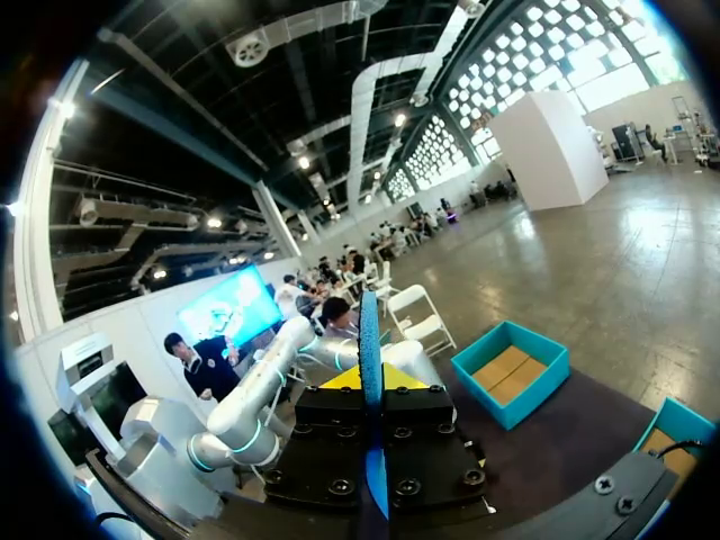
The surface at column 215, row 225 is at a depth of 560 cm.
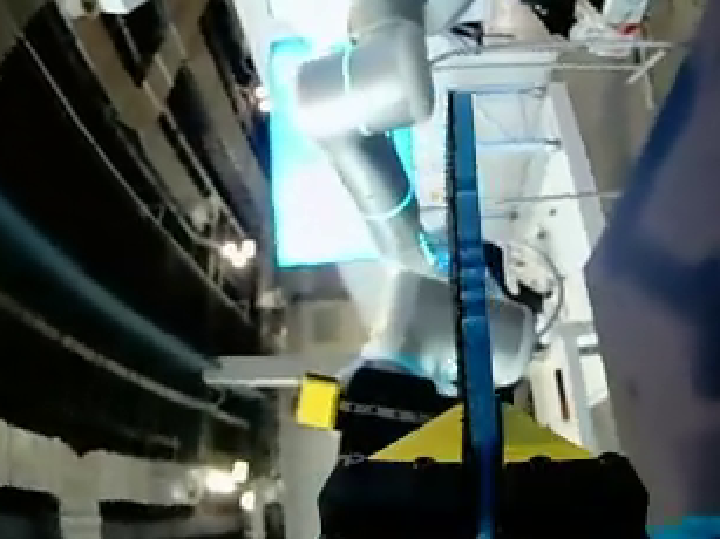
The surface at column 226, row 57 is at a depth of 583 cm.
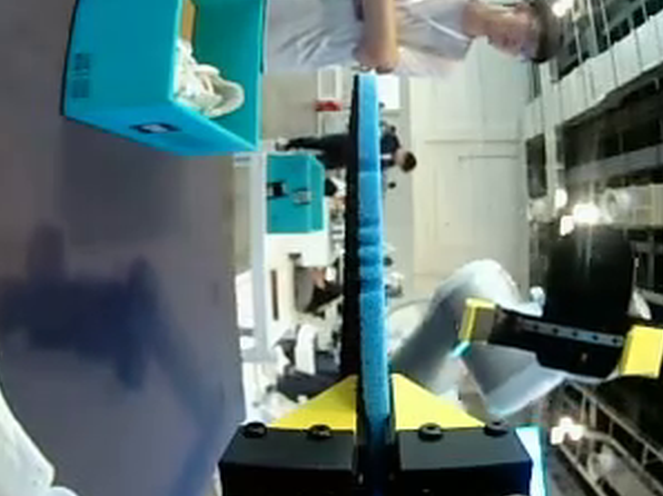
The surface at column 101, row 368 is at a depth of 52 cm.
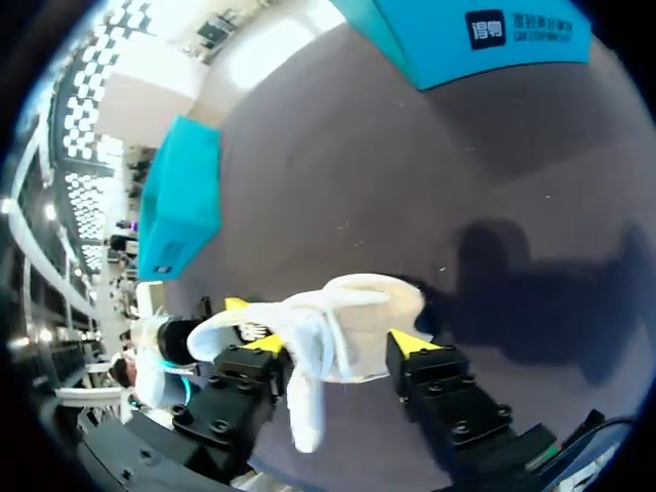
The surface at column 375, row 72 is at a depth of 22 cm.
